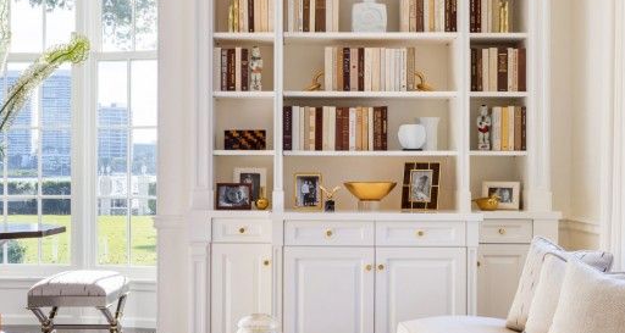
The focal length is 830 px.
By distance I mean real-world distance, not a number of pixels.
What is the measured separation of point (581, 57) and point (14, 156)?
13.0 ft

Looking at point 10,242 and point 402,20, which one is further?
point 10,242

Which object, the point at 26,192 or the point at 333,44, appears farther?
the point at 26,192

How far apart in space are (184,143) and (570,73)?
2.31 meters

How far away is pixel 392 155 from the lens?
15.8 ft

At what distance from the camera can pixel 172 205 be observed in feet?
16.2

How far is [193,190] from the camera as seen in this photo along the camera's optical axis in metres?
4.66

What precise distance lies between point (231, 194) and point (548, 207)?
1787 millimetres

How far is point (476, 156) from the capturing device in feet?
16.7

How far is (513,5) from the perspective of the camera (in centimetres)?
504

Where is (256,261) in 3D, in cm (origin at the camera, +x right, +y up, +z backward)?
(-31, -53, -459)

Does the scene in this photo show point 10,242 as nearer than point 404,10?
No

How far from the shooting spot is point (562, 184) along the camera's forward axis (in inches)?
194

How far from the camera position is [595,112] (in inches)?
178

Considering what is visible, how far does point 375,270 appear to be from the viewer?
4.42 m

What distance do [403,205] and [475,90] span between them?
0.77m

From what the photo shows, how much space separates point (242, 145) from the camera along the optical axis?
4.82 m

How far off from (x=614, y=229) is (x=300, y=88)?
201cm

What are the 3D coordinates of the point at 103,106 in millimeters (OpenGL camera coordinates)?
(-1539, 439, -6006)

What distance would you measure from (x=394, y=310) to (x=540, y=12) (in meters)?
1.85

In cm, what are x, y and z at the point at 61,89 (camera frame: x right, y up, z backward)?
(-185, 57, -602)
